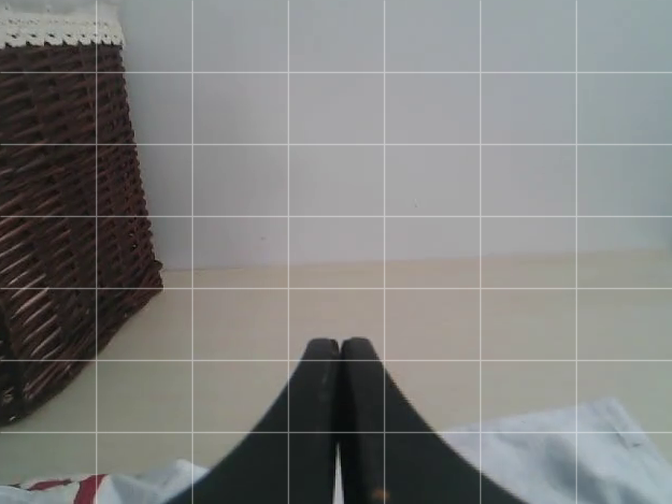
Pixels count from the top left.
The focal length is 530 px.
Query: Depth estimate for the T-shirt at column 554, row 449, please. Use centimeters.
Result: Around 40.9 centimeters.
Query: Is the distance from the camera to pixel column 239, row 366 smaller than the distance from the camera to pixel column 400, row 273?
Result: yes
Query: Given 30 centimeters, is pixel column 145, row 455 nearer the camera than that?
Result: no
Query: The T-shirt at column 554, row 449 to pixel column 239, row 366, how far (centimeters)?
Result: That's roughly 29.1 centimeters.
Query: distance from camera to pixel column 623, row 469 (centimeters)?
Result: 38.9 centimeters or so.
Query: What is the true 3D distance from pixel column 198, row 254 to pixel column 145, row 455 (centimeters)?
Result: Roughly 35.4 centimeters.
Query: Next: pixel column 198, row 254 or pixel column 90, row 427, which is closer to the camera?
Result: Pixel column 90, row 427 is the nearer one.
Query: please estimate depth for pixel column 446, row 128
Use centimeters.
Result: Approximately 65.1 centimeters.
